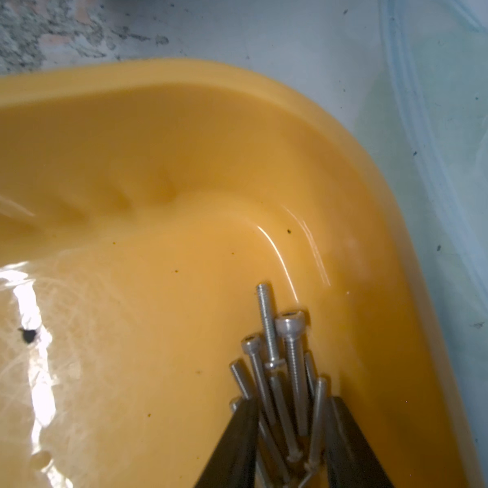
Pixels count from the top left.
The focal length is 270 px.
The gripper's remaining advance to be level with the thin silver-grey metal screw at pixel [251, 343] is 0.024m.
Relative to the jaws, the side-to-side position of the thin silver-grey metal screw at pixel [251, 343] is 0.014m left.
Getting the fingertips onto the shallow yellow-orange plastic storage box at pixel [102, 199] requires moving 0.065m left, 0.060m up and 0.032m forward.
The TCP, moving up or down in the tool frame to center on the thin silver-grey metal screw at pixel [251, 343], needs to go 0.005m up.
